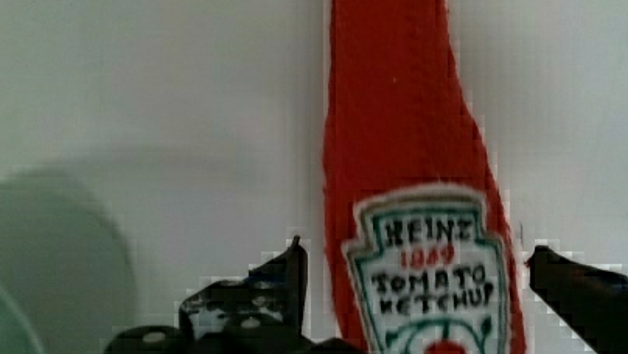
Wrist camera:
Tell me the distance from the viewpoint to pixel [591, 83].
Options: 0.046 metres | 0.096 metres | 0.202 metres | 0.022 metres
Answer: 0.202 metres
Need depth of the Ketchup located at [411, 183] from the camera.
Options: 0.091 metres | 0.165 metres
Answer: 0.165 metres
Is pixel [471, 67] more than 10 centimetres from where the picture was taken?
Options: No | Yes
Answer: Yes
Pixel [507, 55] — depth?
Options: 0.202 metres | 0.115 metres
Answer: 0.202 metres
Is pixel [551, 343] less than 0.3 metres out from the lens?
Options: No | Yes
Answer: Yes
